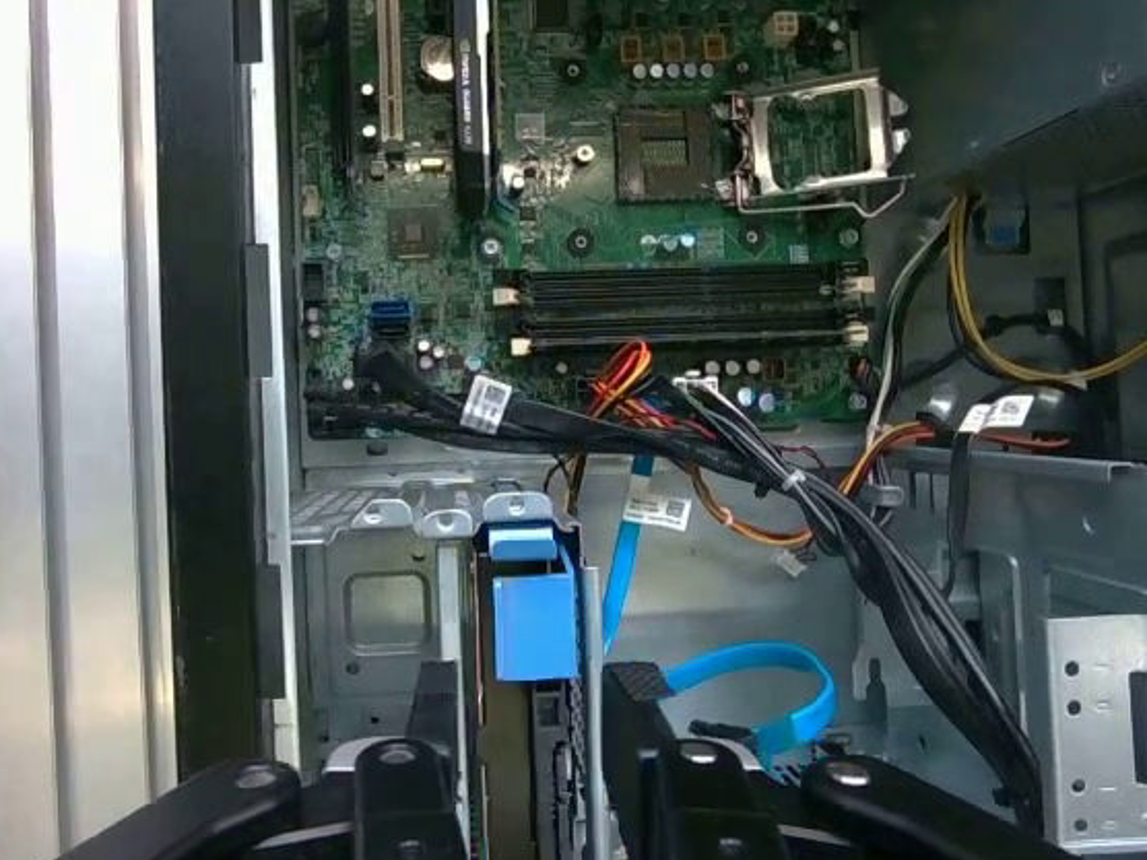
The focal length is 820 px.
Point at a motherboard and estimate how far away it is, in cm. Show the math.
Position in the image: (531, 60)
Endpoints: (296, 153), (865, 153)
Apparent size = 865 - 296 = 569 px
Physical size: about 24.3 cm
Distance from the camera = focal length * physical size / apparent size = 820 * 24.3 / 569 = 35.0 cm
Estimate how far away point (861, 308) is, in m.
0.34
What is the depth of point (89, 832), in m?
0.36
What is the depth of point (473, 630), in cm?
21.1
